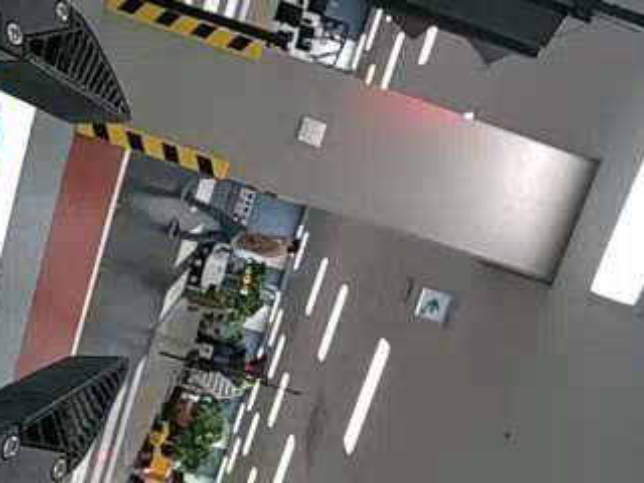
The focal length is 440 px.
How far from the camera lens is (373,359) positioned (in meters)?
4.563

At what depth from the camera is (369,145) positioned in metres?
2.262

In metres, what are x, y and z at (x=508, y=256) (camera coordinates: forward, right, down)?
(2.410, 0.987, 0.080)

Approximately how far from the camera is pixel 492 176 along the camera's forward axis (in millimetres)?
2359

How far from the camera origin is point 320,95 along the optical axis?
7.241 feet

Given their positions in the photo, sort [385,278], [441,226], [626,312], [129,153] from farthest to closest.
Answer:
[385,278], [129,153], [441,226], [626,312]

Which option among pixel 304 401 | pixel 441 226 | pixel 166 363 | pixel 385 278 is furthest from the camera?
pixel 166 363

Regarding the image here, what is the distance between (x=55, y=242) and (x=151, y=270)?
1.826 meters

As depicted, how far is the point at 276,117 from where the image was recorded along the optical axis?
218.6cm

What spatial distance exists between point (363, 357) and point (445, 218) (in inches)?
113.66

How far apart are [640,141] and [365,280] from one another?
3.655m

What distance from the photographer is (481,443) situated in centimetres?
261.2

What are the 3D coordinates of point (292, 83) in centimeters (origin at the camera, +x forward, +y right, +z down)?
(218.1, -15.1, -79.7)

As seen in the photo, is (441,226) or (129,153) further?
(129,153)

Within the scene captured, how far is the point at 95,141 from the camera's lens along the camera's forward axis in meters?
2.666

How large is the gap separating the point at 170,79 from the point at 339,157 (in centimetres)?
92.9

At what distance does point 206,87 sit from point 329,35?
20.225ft

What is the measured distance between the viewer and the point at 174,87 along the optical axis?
82.57 inches

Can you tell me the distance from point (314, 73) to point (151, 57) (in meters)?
0.809

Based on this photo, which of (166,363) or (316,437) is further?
(166,363)

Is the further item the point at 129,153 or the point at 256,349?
the point at 256,349

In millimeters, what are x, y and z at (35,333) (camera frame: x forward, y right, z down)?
(2746, -1915, 613)

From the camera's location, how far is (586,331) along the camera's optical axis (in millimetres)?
2154
